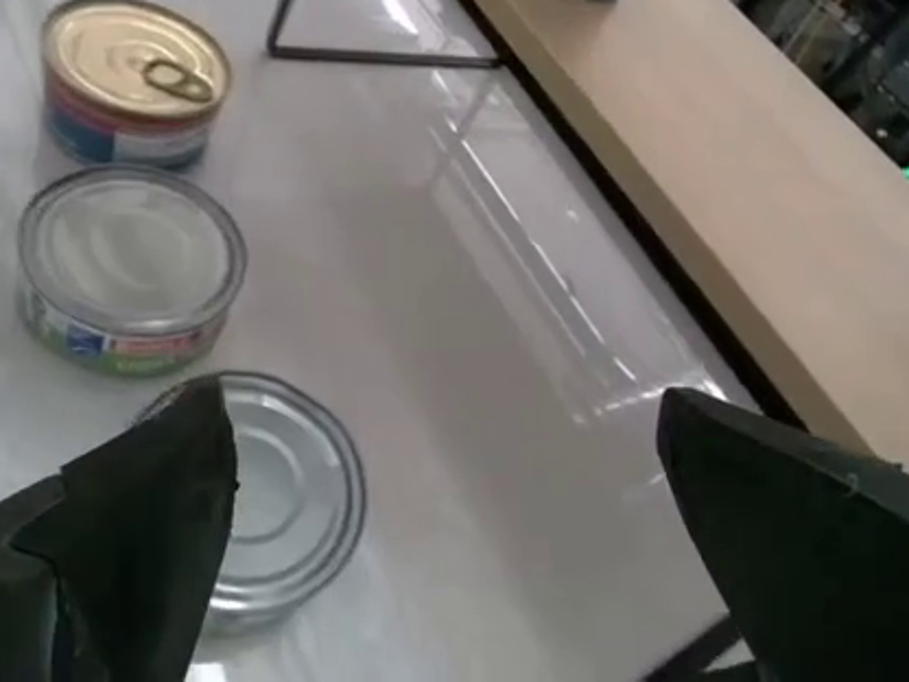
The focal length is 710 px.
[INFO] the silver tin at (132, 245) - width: 8.4 cm.
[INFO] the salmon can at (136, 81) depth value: 32.4 cm.
